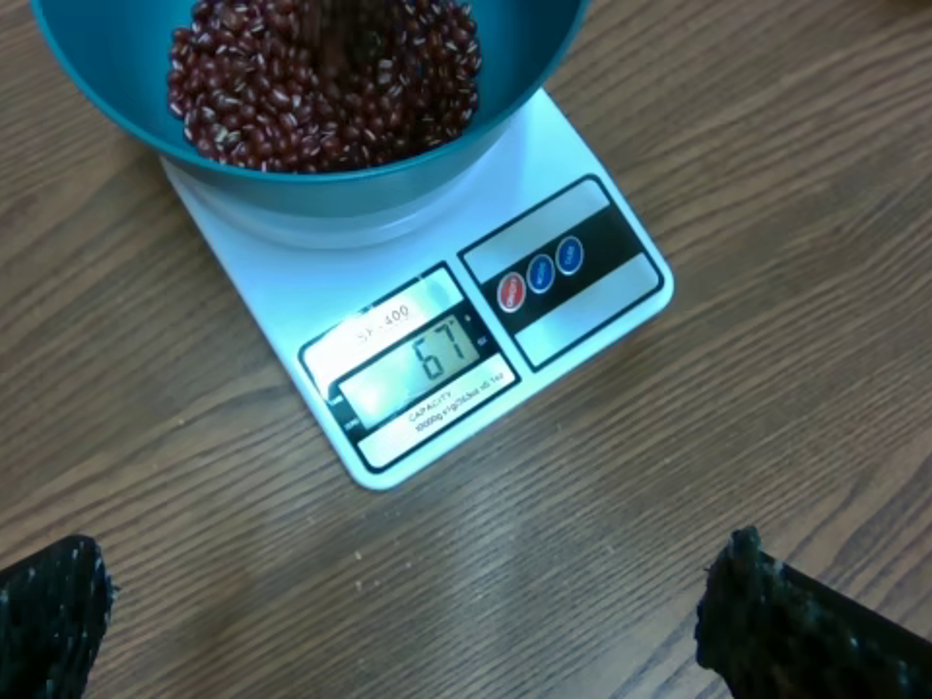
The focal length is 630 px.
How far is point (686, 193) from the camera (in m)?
0.280
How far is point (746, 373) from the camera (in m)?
0.262
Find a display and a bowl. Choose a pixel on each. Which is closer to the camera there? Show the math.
Display: pixel (435, 356), depth ≈ 24.1 cm
Bowl: pixel (107, 35), depth ≈ 20.4 cm
Compare the depths: 20.4 < 24.1
Closer to the camera: bowl
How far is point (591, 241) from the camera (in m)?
0.252
